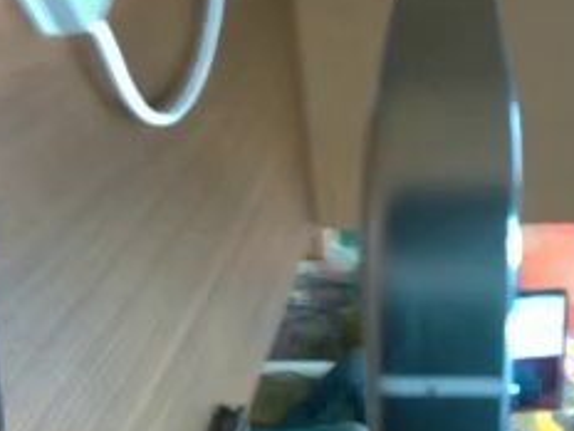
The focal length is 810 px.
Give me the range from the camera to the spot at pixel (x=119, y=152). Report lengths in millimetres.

Roughly 496 mm

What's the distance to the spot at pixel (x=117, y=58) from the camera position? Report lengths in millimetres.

Roughly 456 mm

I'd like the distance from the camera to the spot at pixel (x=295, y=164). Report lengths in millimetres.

Roughly 914 mm

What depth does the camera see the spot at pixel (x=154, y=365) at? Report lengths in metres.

Roughly 0.554 m

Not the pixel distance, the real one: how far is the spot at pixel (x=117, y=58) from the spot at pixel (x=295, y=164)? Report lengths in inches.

Roughly 18.5 in

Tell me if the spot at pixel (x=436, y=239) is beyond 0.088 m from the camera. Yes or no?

No

